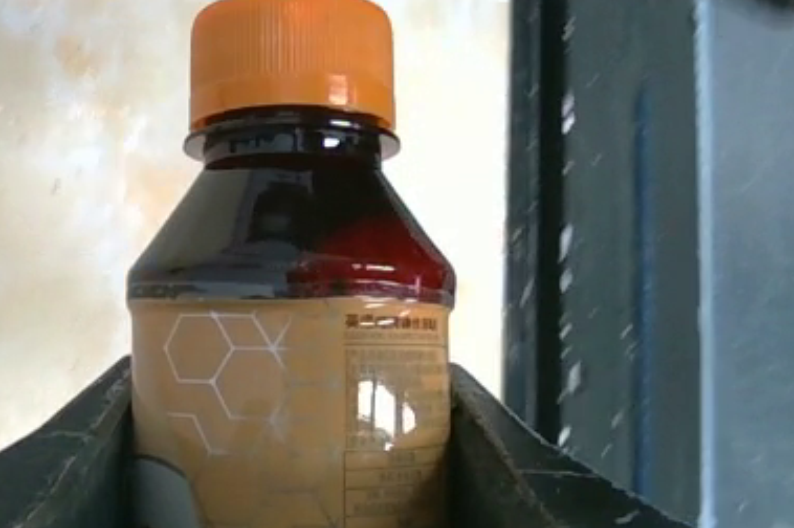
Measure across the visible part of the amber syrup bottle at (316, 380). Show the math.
Real size ≈ 3.9 cm
Opposite edges: (133, 380), (449, 380)
Apparent size = 449 − 133 = 316 px
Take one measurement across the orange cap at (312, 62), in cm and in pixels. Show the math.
Real size ≈ 2.7 cm
Opposite edges: (191, 60), (395, 64)
Apparent size = √((395 − 191)² + (64 − 60)²) = 204 px
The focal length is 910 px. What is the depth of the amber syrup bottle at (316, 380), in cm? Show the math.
Distance = focal length × real size / apparent size = 910 × 3.9 / 316 = 11.2 cm
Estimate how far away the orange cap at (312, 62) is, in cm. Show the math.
Distance = focal length × real size / apparent size = 910 × 2.7 / 204 = 12.0 cm
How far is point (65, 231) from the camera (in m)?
0.275
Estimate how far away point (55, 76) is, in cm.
27.8
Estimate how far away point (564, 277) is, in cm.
42.5
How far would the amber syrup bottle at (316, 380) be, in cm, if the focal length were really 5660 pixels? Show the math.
Distance = focal length × real size / apparent size = 5660 × 3.9 / 316 = 69.9 cm
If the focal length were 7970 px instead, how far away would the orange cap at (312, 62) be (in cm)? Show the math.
Distance = focal length × real size / apparent size = 7970 × 2.7 / 204 = 105.5 cm
